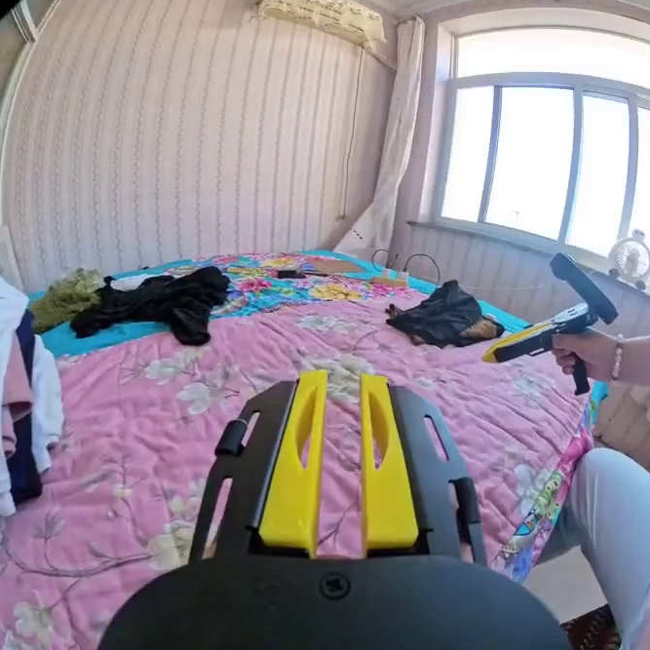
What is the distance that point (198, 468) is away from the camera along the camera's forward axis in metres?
0.318

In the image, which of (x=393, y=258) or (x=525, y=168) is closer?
(x=525, y=168)

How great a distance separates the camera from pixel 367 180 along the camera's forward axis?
222.8cm

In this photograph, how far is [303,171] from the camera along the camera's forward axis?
1941mm

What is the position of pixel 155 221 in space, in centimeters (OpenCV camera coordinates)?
(-108.7, -69.4, 154.2)

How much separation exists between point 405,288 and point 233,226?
1.279 m

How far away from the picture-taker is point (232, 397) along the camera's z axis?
1.585ft

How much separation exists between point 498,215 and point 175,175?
2239 mm

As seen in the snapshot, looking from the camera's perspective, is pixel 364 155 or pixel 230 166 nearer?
pixel 230 166

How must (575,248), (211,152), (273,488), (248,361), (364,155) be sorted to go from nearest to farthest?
(273,488)
(248,361)
(575,248)
(211,152)
(364,155)

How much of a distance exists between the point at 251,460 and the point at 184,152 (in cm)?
202.0

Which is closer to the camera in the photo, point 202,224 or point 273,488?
point 273,488

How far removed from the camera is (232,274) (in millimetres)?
1367

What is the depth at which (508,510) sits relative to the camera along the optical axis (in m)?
0.276

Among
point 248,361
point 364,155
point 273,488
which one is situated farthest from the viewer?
point 364,155

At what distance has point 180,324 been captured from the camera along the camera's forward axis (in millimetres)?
721

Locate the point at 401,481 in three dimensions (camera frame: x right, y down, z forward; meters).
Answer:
(0.021, 0.044, 0.067)

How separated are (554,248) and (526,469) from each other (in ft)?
5.622

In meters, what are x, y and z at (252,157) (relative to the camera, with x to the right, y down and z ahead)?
(-0.512, -1.180, 1.723)

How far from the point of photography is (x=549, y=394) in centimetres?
54.9

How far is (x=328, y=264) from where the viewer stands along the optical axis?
1.699 meters

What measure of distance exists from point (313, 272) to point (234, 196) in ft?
2.925

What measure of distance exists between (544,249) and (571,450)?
149.6 cm
